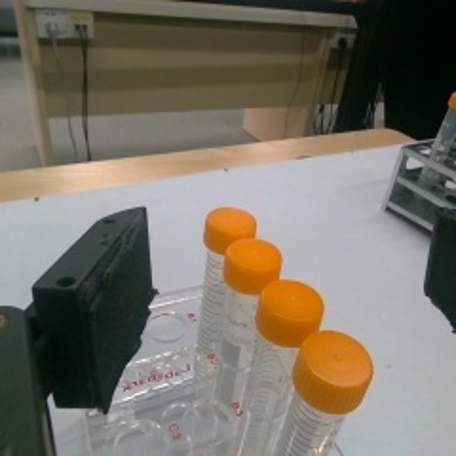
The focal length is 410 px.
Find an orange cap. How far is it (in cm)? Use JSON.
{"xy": [331, 371], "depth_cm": 11.0}
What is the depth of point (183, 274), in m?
0.317
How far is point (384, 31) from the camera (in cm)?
143.2
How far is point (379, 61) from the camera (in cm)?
148.6
